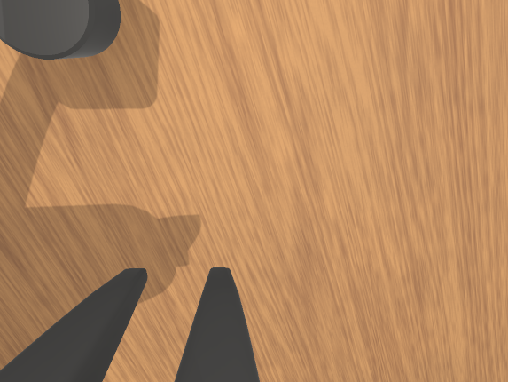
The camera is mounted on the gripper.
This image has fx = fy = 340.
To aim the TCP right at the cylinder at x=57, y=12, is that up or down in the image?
up

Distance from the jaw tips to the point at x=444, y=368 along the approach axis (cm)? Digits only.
5.0

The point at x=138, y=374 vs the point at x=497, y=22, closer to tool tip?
point at x=138, y=374

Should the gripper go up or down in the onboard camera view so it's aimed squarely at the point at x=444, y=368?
down

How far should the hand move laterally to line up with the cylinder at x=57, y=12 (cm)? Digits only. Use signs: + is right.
-3.0

